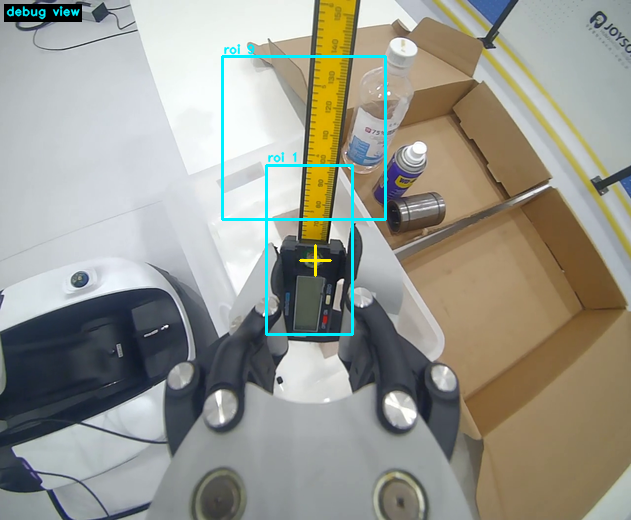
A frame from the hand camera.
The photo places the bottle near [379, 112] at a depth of 276 mm.
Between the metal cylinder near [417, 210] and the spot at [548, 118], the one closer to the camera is the metal cylinder near [417, 210].
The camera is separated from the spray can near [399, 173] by 302 mm.
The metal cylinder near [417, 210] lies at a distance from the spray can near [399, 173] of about 61 mm.
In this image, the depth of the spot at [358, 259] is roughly 101 mm.
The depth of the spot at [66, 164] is 1089 mm.
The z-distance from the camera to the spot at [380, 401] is 58 mm.
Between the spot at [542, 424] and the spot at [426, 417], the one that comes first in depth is the spot at [426, 417].
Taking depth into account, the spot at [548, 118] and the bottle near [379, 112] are 2354 mm apart.
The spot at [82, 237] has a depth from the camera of 998 mm.
